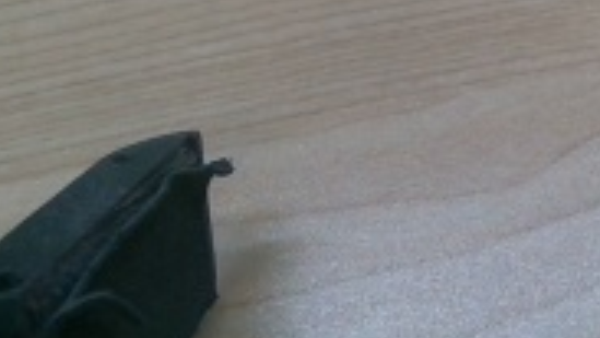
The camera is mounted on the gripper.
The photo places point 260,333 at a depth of 11 cm.
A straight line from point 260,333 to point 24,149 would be 5 cm long.
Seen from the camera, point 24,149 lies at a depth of 13 cm.
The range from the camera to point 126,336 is 7 cm.
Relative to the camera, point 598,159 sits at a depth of 11 cm.
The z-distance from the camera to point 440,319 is 10 cm.
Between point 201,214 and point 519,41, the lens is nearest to point 201,214.
